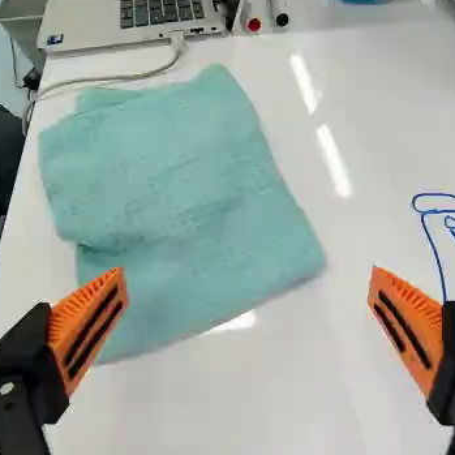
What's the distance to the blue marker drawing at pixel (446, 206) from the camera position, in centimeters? Around 25.6 cm.
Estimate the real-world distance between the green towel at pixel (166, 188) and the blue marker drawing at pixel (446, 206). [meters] About 0.226 m.
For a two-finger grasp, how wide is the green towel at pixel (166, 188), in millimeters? Close to 170 mm.
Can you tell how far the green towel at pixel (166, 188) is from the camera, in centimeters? 23.2 cm or so.
